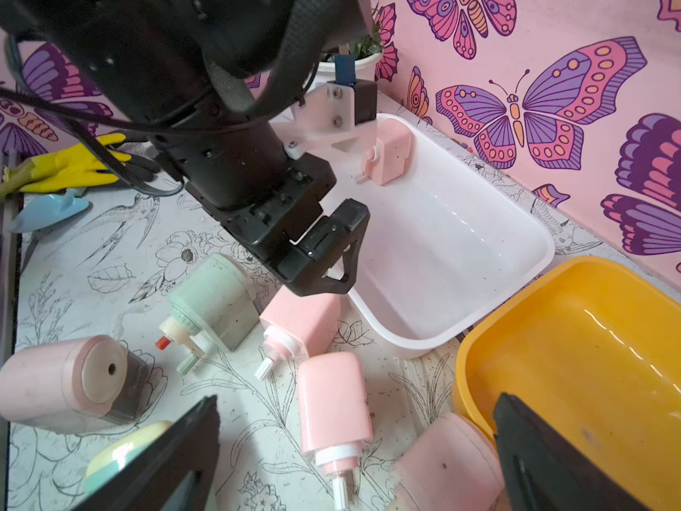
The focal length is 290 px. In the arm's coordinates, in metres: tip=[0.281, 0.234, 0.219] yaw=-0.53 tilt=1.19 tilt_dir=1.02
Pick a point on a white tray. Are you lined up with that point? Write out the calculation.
White tray: pixel (454, 247)
Going straight down, the gripper lands at: (346, 482)
Offset right in the image ~ 0.145 m
Offset up in the image ~ 0.257 m
Image right, in the arm's axes = (cos(yaw), sin(yaw)) = (cos(-0.53), sin(-0.53)) = (0.863, -0.506)
Image up, in the arm's axes = (-sin(yaw), cos(yaw)) = (0.506, 0.863)
Move = offset right * image right + offset up * image up = 0.145 * (0.863, -0.506) + 0.257 * (0.506, 0.863) = (0.255, 0.148) m
Target = tip + move = (0.281, 0.234) + (0.255, 0.148) = (0.536, 0.382) m
Length of the move = sqrt(0.255**2 + 0.148**2) = 0.295 m
Lined up (within 0.02 m)? 0.295 >= 0.02, so no
